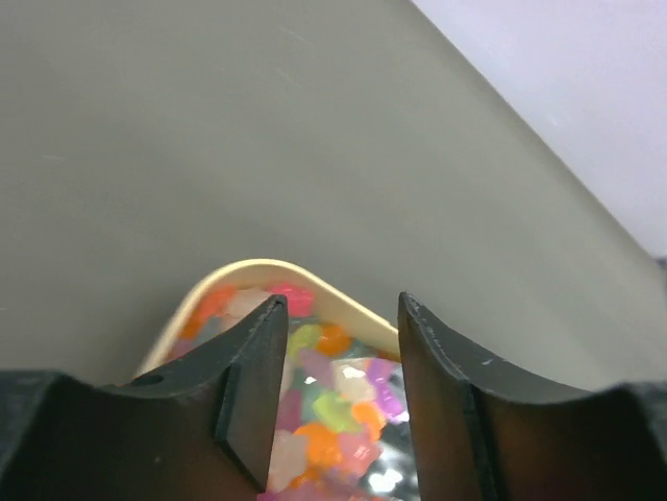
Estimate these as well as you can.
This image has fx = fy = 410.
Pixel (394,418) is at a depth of 7.6 inches.
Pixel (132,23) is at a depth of 8.7 inches.
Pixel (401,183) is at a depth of 11.9 inches.
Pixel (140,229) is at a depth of 7.1 inches.
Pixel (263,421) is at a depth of 4.1 inches.
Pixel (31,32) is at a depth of 7.4 inches.
